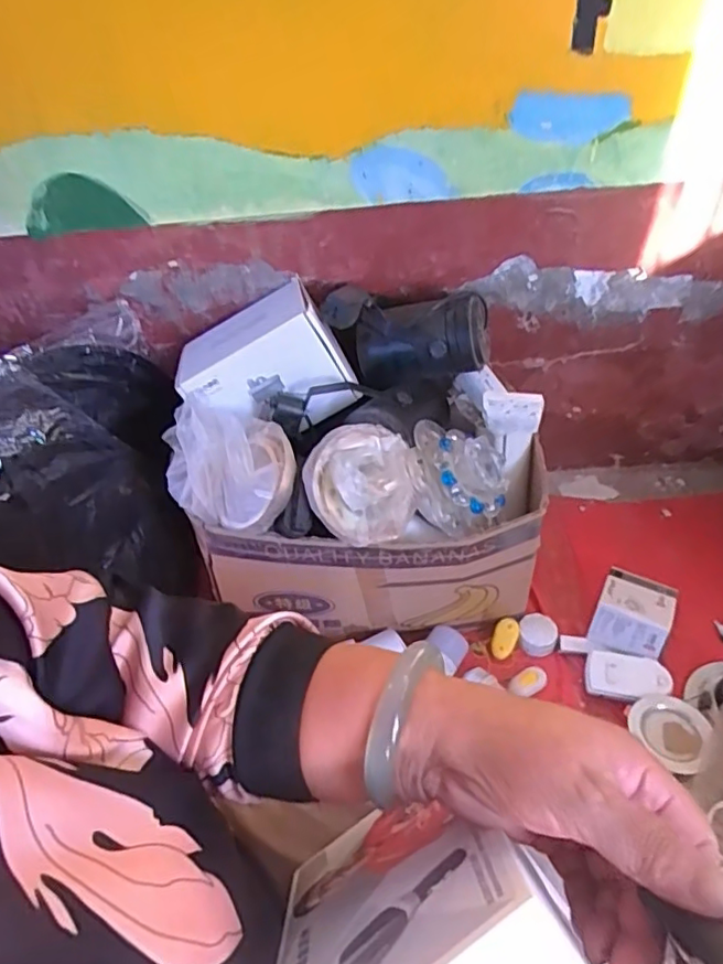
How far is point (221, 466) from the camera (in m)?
0.673
